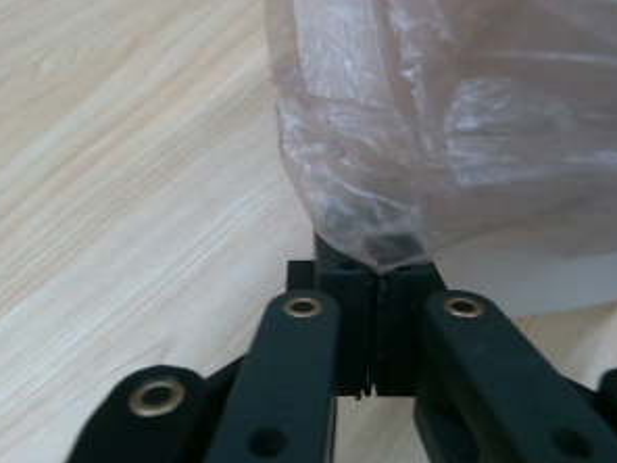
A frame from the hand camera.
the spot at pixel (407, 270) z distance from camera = 9.0 cm.
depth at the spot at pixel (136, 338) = 14.5 cm.
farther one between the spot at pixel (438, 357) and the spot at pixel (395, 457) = The spot at pixel (395, 457).
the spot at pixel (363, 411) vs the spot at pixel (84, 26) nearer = The spot at pixel (363, 411).
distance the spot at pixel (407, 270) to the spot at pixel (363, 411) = 6.2 cm.
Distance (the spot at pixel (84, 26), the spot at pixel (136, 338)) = 18.3 cm.
